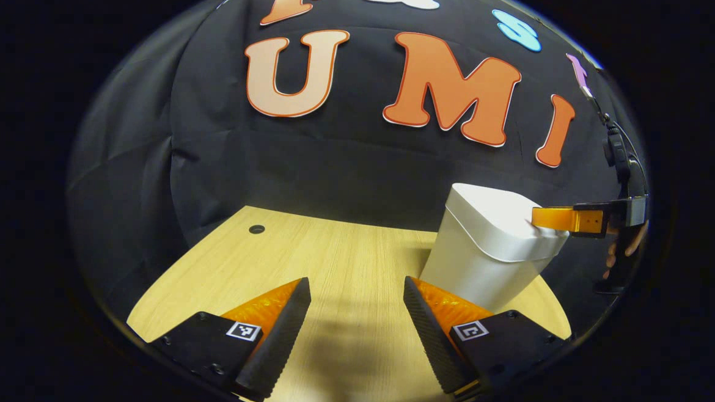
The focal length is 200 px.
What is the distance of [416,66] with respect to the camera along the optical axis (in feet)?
1.16

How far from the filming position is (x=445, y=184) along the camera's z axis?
0.54 metres

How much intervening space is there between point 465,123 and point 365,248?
0.49 metres

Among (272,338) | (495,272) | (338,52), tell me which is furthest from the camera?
(338,52)

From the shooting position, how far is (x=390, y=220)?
0.63m

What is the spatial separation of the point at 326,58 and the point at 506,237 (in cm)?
55.6

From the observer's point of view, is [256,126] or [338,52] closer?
[338,52]

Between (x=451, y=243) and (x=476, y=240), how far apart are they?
0.09 metres

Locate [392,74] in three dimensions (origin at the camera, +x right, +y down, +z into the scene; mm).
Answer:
(84, -346, 377)

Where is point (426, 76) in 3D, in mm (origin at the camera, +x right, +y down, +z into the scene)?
(168, -343, 364)

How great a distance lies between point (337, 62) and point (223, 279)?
685 millimetres

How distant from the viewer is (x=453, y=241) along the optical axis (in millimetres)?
308

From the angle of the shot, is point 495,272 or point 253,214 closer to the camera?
point 495,272

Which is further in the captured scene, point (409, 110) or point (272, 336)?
point (409, 110)

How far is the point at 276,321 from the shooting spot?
3.23 inches

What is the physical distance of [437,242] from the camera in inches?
15.21

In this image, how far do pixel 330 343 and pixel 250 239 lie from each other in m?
0.42

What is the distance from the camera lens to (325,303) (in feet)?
1.24

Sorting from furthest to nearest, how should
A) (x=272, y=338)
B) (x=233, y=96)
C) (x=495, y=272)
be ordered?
(x=233, y=96) → (x=495, y=272) → (x=272, y=338)

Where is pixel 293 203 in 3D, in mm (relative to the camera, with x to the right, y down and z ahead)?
(-216, 11, 637)

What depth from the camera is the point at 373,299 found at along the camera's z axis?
0.40m

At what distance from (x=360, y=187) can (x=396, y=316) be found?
1.334 ft

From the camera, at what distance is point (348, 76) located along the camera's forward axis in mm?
390
